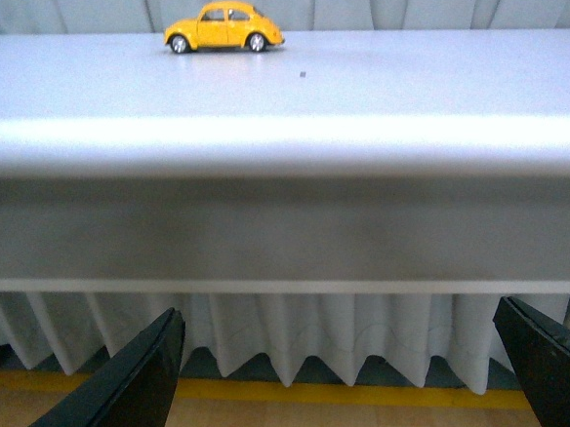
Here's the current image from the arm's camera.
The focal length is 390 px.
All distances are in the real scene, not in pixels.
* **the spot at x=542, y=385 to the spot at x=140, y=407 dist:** 8.5cm
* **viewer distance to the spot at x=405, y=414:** 79.2cm
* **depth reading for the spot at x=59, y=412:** 6.6cm
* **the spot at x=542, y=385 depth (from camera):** 8.1cm
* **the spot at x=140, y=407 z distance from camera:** 7.7cm
